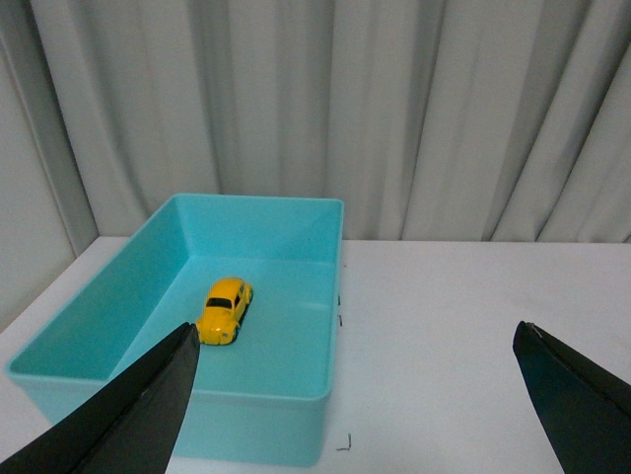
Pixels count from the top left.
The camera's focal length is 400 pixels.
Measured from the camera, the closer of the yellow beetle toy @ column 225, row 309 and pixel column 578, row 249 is the yellow beetle toy @ column 225, row 309.
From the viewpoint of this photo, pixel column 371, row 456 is 13 in away.
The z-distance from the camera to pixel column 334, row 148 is 21 in.
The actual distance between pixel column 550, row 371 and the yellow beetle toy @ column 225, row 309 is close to 15 in.
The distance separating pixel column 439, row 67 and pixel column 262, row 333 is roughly 15 in.
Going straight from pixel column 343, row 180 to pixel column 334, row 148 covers 2 in.
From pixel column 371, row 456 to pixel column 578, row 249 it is 20 in.
